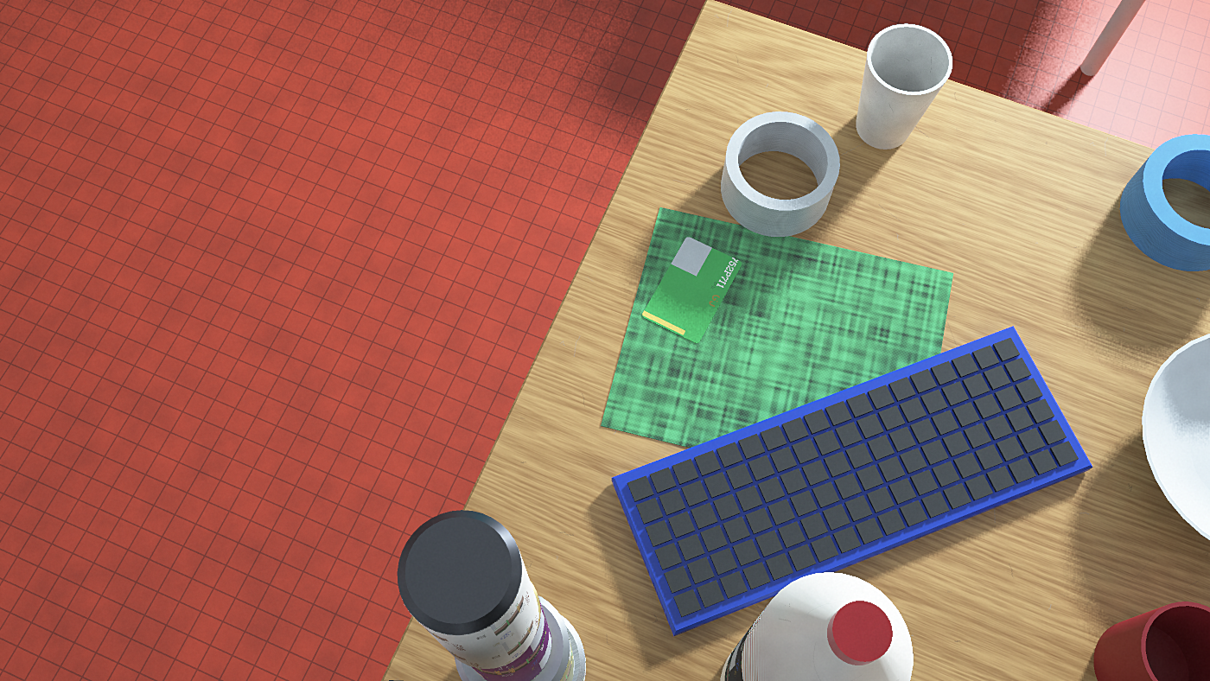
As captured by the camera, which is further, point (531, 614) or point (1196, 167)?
point (1196, 167)

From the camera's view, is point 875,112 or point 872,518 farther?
point 875,112

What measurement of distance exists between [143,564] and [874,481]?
1.030 meters

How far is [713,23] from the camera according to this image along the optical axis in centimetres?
109.4

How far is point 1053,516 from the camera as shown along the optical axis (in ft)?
3.008

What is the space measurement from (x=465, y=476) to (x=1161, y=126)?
1163 mm

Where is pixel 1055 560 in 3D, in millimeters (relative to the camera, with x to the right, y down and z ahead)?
(350, 171, 904)

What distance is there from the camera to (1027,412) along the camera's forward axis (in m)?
0.931

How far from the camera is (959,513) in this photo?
2.964 feet

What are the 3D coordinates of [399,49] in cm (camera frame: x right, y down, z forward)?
(-32.1, -45.4, 181.6)

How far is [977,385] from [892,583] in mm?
176

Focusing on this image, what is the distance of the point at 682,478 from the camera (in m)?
0.912

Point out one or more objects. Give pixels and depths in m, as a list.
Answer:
- can (469,588): 0.487 m
- cup (903,70): 1.015 m

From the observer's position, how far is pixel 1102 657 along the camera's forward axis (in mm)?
860

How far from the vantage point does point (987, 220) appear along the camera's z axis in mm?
1015

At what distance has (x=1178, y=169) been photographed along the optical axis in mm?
1016

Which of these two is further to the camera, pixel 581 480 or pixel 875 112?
pixel 875 112

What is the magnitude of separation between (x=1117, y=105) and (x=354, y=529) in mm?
1290
